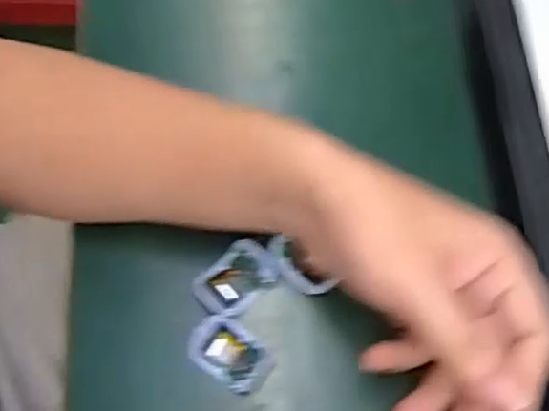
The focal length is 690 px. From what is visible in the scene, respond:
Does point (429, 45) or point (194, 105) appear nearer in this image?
point (194, 105)

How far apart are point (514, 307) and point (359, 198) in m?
0.087

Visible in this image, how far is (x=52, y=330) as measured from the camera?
1.820ft

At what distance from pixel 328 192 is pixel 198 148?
2.91 inches

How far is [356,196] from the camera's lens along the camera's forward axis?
32.2cm

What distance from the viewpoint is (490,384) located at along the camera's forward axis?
288 mm

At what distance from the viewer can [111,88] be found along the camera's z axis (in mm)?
375

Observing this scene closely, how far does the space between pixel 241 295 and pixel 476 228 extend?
14.5 cm

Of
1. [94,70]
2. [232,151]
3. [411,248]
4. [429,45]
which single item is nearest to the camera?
[411,248]

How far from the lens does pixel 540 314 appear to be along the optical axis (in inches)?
12.25

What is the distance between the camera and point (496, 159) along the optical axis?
1.726 ft

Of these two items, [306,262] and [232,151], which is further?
[306,262]

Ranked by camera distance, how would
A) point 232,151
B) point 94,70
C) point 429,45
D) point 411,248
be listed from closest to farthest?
point 411,248 < point 232,151 < point 94,70 < point 429,45

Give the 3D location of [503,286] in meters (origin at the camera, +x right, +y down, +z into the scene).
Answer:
(0.105, 0.037, 0.312)

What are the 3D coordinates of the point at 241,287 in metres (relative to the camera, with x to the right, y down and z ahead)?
(-0.019, 0.048, 0.398)

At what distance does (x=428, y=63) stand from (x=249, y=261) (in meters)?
0.226

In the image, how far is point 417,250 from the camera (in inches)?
12.07

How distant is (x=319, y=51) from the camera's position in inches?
20.80

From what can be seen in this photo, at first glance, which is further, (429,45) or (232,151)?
(429,45)

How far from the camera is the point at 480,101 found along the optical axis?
0.519m

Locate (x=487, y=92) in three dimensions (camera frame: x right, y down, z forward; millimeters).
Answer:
(159, -84, 513)

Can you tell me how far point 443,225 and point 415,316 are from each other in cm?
4.4

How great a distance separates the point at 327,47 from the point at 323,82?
2.8cm
